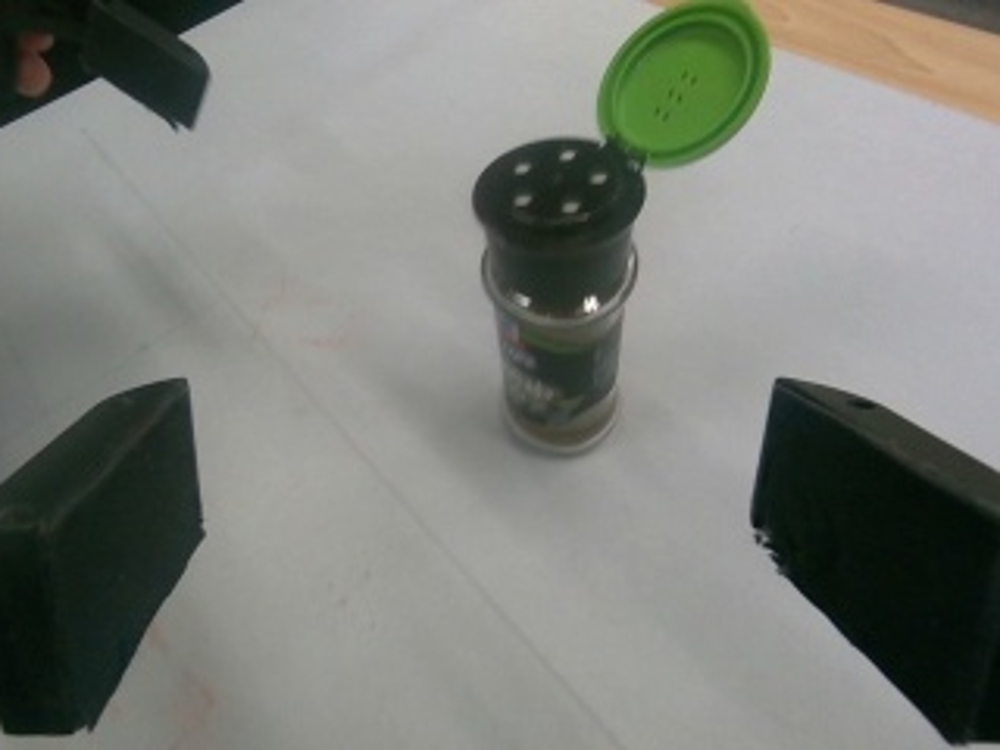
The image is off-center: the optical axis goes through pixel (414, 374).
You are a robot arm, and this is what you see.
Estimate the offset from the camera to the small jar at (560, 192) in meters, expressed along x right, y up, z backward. [0.035, 0.043, -0.162]
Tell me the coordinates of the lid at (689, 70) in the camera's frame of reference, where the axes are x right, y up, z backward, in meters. [0.066, 0.074, -0.163]
